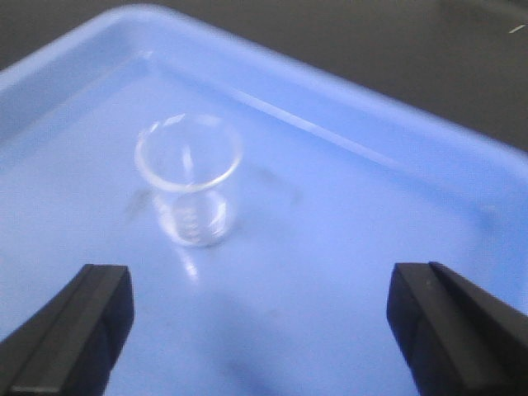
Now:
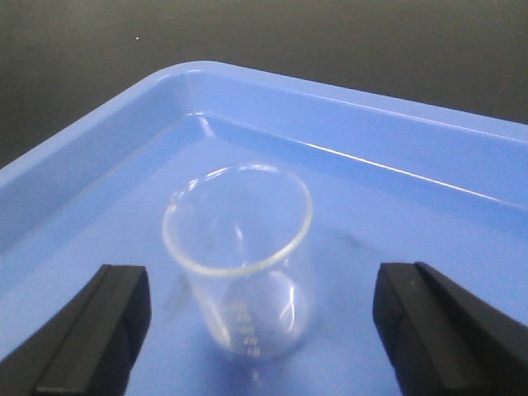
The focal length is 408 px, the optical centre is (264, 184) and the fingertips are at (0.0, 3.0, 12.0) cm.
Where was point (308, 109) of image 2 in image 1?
[240, 64]
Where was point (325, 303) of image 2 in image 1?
[245, 214]
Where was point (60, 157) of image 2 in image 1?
[25, 83]
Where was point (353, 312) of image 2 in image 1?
[264, 221]
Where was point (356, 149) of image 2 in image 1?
[278, 102]
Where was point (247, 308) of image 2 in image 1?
[192, 212]
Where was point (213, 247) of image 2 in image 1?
[169, 169]
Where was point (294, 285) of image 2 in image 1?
[225, 200]
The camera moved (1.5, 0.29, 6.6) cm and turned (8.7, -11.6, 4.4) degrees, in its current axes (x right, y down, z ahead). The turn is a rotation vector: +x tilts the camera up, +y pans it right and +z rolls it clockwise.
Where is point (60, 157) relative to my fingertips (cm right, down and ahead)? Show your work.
Match in image 1: (25, 83)
Lens distortion: small
Corrected for the turn = (25, 83) rotated by (-8.7, 11.6, -4.4) degrees = (125, 166)
Disparity in x = 125 - 60 = 65 px
Pixels from centre = 125 - 264 = -139 px
Depth = (focal length · move right - pixels from centre · move ahead) / disparity = (408 · 1.5 - (-139) · 6.6) / 65 = (612 - (-917.4)) / 65 = 1529.4 / 65 = 23.5 cm
Right of the camera ≈ -11.6 cm
Down from the camera ≈ -1.6 cm
Offset = (right, down, depth) - fingertips = (-11.6, -1.6, 23.5) - (0.0, 3.0, 12.0) = (-11.6, -4.6, 11.5) cm
Between the fingers? no
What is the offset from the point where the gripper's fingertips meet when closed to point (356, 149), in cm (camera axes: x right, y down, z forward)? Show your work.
Match in image 1: (278, 102)
Lens distortion: small, but the parallax is too slight for a reliable depth
Estimated depth ≈ 22.7 cm
Right of the camera = (x - centre x) · depth / focal length = (356 - 264) · 22.7 / 408 = 5.1 cm
Down from the camera = (y - centre y) · depth / focal length = (149 - 184) · 22.7 / 408 = -1.9 cm
Offset = (right, down, depth) - fingertips = (5.1, -1.9, 22.7) - (0.0, 3.0, 12.0) = (5.1, -4.9, 10.7) cm
Between the fingers? no
